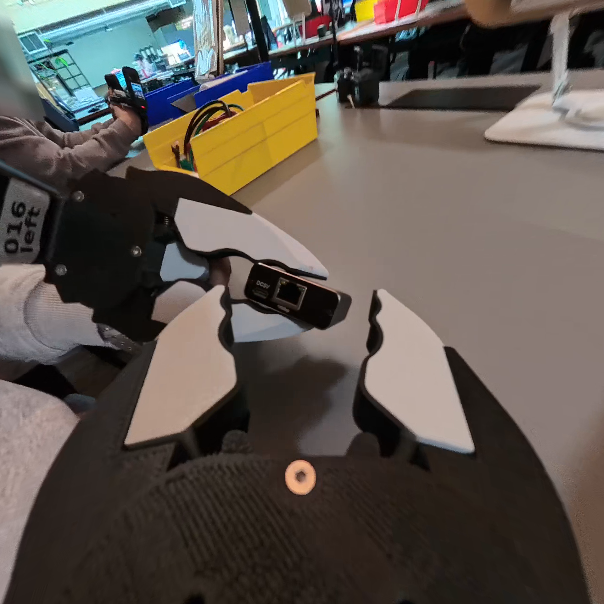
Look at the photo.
<question>Which is nearer to us in this shot, the surface at (432, 3) or the surface at (226, 291)?</question>
<answer>surface at (226, 291)</answer>
<question>I'd like the distance from the camera to the surface at (259, 4). (in centimeters) Number only.</question>
<answer>474.7</answer>
<question>Find the depth of the surface at (492, 436). (in centimeters) Number only.</question>
<answer>6.2</answer>
<question>Looking at this photo, is the surface at (469, 160) farther from the camera than the surface at (505, 180)?</question>
<answer>yep</answer>
